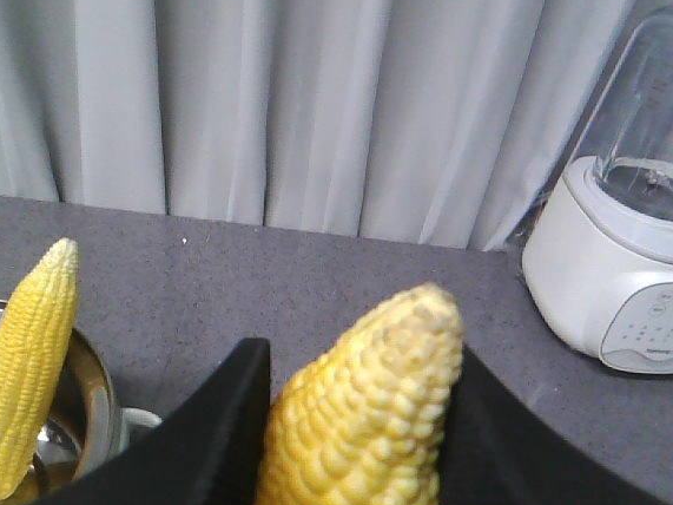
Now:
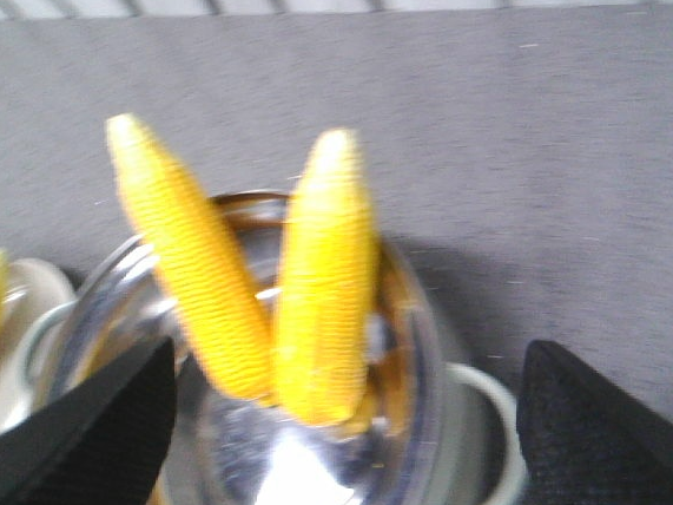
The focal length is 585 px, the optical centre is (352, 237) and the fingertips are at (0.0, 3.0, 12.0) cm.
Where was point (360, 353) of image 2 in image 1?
[39, 422]
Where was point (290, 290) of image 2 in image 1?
out of view
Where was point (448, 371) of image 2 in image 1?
[123, 409]
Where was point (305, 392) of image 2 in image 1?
out of view
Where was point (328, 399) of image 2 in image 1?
[1, 466]
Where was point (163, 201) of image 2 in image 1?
out of view
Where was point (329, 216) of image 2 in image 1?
[42, 296]
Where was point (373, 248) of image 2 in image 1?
[69, 330]
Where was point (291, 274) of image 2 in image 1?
out of view
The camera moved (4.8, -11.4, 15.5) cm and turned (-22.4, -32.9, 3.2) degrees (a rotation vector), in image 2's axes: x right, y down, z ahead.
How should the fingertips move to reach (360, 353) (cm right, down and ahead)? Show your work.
Match in image 1: (39, 422)
Lens distortion: small
With the camera's turn undone = (39, 422) rotated by (22.4, 32.9, -3.2) degrees = (412, 180)
Shift in y = 180 - 353 = -173 px
Pixels from centre = 180 - 237 = -57 px
Depth = (focal length * move down - pixels from centre * move ahead) / shift = (585 * (-11.4) - (-57) * 15.5) / (-173) = (-6669 - (-883.5)) / (-173) = -5785.5 / (-173) = 33.4 cm
Right of the camera = (x - centre x) * depth / focal length = (360 - 352) * 33.4 / 585 = 0.5 cm
Down from the camera = (y - centre y) * depth / focal length = (353 - 237) * 33.4 / 585 = 6.6 cm
Offset = (right, down, depth) - fingertips = (0.5, 6.6, 33.4) - (0.0, 3.0, 12.0) = (0.5, 3.6, 21.4) cm
Between the fingers? no
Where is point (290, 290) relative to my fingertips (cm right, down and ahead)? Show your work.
Match in image 1: out of view, so can't triangulate
Depth ≈ 29.3 cm
Right of the camera = (x - centre x) * depth / focal length = (290 - 352) * 29.3 / 585 = -3.1 cm
Down from the camera = (y - centre y) * depth / focal length = (290 - 237) * 29.3 / 585 = 2.7 cm
Offset = (right, down, depth) - fingertips = (-3.1, 2.7, 29.3) - (0.0, 3.0, 12.0) = (-3.1, -0.3, 17.3) cm
Between the fingers? no
